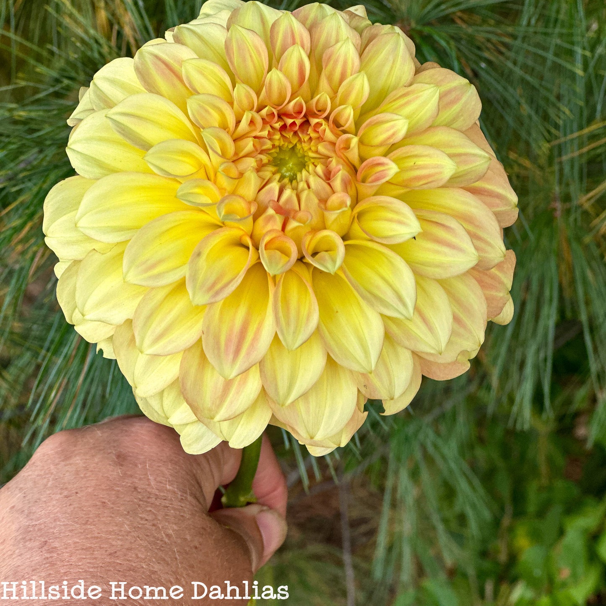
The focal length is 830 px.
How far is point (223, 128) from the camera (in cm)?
29.0
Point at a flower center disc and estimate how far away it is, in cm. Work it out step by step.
Location: (289, 161)
Edges: (271, 154), (306, 167)
Apparent span = sqrt((306 - 271)^2 + (167 - 154)^2) = 37 px
Real span ≈ 1.3 cm
Distance = focal length * real span / apparent span = 830 * 1.3 / 37 = 29.2 cm
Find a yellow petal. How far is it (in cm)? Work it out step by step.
Location: (240, 325)
Edges: (220, 374), (263, 268)
Apparent span = sqrt((263 - 220)^2 + (374 - 268)^2) = 114 px
Real span ≈ 3.9 cm
Distance = focal length * real span / apparent span = 830 * 3.9 / 114 = 28.4 cm
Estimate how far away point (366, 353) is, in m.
0.283
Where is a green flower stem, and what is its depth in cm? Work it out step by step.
Location: (244, 477)
Edges: (233, 506), (261, 434)
Apparent span = sqrt((261 - 233)^2 + (506 - 434)^2) = 77 px
Real span ≈ 3.5 cm
Distance = focal length * real span / apparent span = 830 * 3.5 / 77 = 37.7 cm
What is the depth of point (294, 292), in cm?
28.6
